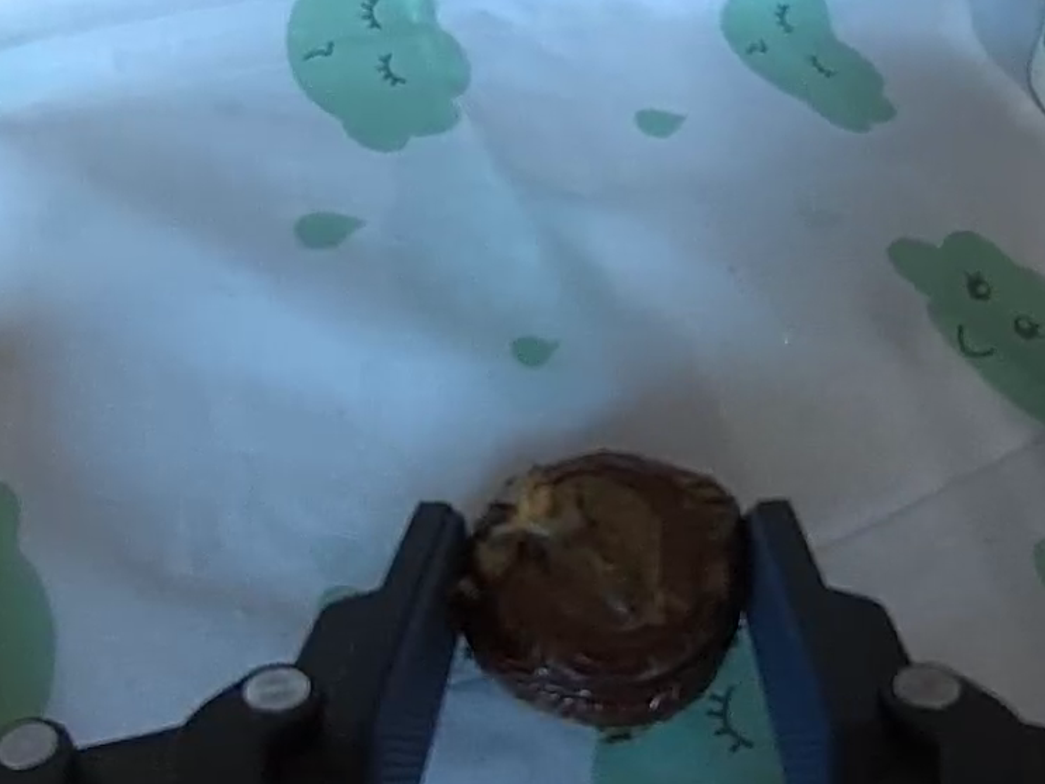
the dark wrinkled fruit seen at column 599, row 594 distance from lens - 102 mm
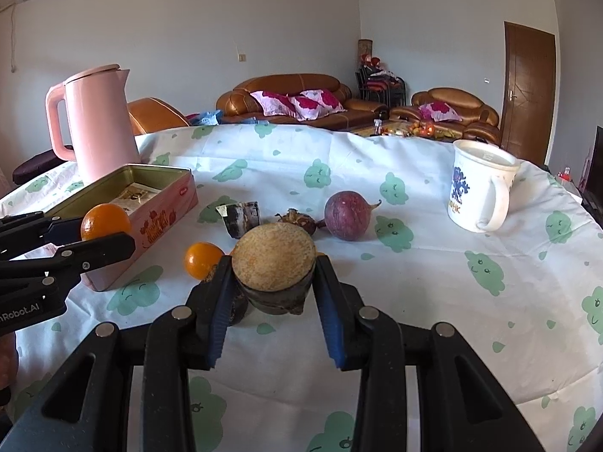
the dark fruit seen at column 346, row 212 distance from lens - 248 mm
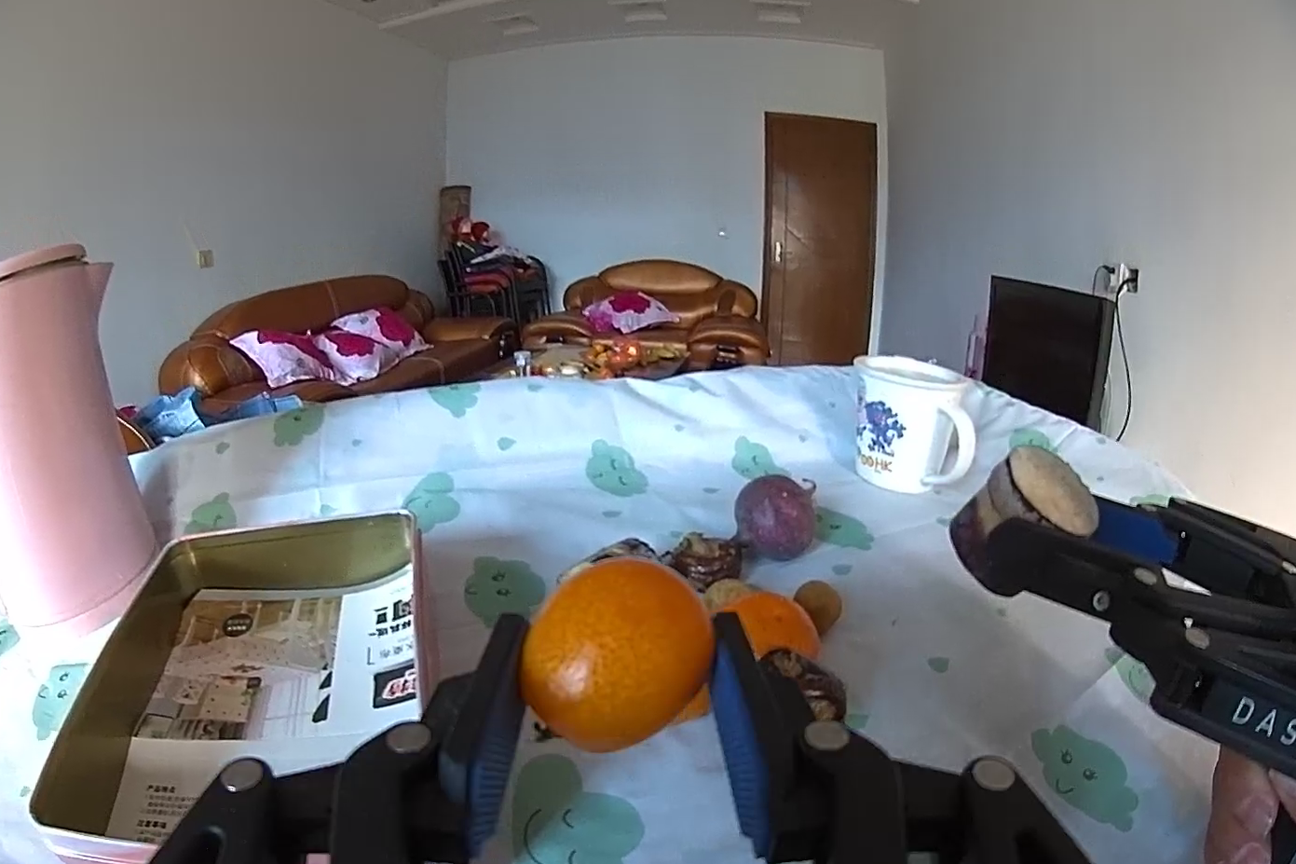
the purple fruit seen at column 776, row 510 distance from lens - 310 mm
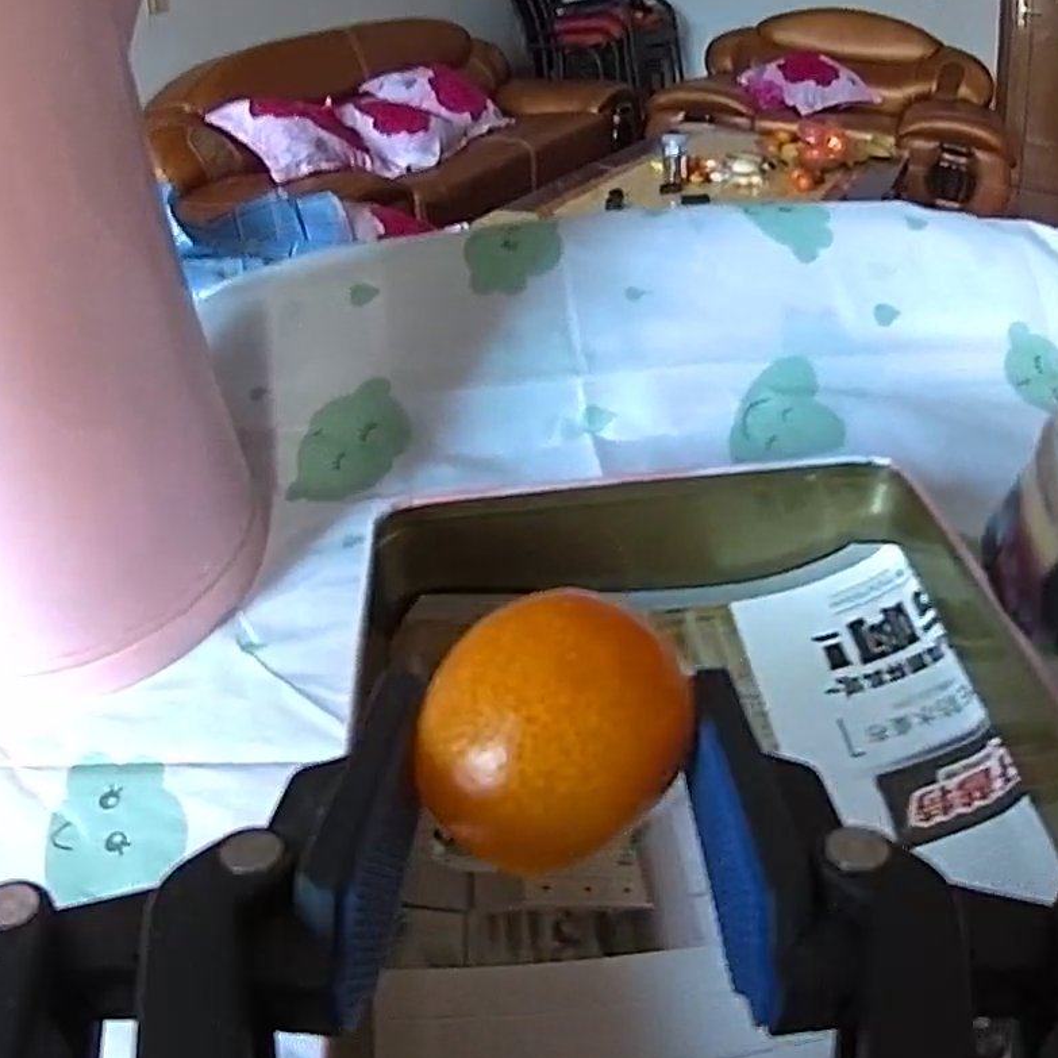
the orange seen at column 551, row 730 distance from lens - 96 mm
